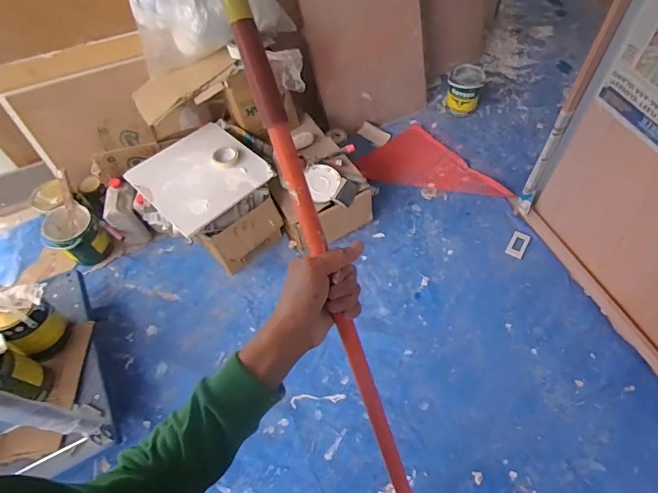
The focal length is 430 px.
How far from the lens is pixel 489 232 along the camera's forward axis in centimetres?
179.4

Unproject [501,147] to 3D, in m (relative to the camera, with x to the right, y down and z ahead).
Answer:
(0.856, -0.489, 2.065)

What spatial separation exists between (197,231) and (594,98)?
1358 mm

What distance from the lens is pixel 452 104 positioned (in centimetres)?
211.5

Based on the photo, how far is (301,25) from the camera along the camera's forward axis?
75.49 inches

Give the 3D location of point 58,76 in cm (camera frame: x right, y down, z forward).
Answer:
(-99.6, -63.3, 171.6)

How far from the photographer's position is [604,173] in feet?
4.361

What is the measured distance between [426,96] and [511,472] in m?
1.718

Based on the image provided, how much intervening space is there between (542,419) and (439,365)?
37.7 cm

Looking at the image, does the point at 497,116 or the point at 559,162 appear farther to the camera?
the point at 497,116

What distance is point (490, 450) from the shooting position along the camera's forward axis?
137.2 centimetres

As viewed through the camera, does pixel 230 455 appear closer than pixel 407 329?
Yes

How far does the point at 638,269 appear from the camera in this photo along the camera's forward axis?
1.349 meters

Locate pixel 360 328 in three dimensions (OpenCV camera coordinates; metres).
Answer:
(0.121, 0.305, 1.603)

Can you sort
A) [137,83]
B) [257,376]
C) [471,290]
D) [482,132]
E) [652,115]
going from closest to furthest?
[257,376] < [652,115] < [471,290] < [137,83] < [482,132]

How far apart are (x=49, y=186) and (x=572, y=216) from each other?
2.023 metres

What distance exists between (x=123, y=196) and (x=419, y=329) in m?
1.247

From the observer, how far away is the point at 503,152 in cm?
204.6

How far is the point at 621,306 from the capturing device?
1451 mm

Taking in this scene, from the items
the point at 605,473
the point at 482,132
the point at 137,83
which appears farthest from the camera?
the point at 482,132

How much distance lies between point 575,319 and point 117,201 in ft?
5.851

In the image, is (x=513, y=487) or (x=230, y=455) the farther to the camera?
(x=513, y=487)

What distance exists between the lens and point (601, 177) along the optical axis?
4.415 ft
